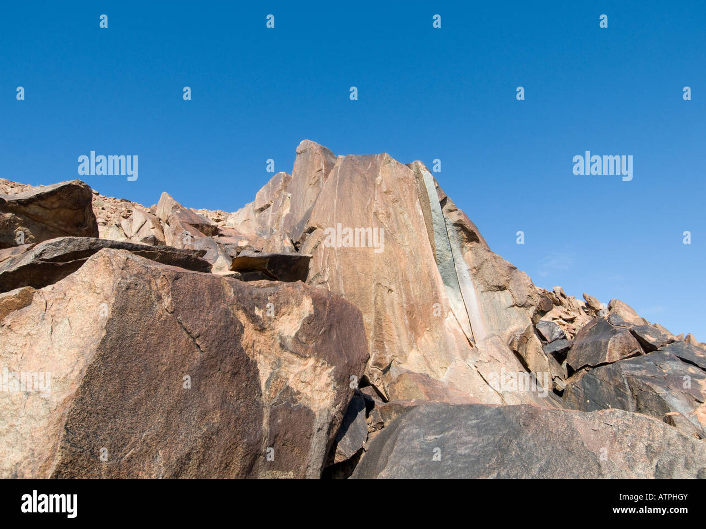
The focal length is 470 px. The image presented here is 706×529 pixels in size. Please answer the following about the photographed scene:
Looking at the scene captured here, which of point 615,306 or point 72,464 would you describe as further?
point 615,306

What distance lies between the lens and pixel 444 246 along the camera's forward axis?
431 inches

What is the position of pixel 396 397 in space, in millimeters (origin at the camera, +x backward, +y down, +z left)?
(-7764, 2212, -721)

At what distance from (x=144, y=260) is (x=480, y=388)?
721 centimetres

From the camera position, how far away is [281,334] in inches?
194

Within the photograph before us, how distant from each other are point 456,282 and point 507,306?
1.53 meters

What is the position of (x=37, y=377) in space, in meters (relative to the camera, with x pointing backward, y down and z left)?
(-3.60, 0.87, 2.42)

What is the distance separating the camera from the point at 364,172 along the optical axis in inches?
426

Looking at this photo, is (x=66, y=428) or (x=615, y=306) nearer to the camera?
(x=66, y=428)

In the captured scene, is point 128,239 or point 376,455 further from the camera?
point 128,239

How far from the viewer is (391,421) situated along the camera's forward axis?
624 centimetres

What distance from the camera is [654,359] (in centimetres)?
1128

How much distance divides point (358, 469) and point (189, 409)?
2379 millimetres

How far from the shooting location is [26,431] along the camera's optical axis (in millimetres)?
3402

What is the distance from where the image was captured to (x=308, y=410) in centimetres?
484

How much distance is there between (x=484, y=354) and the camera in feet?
32.2

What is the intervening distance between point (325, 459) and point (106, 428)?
94.5 inches

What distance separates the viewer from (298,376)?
4.90 meters

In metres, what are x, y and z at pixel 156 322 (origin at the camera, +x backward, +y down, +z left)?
(-3.84, 0.47, 1.61)

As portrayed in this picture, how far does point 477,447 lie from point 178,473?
2857mm
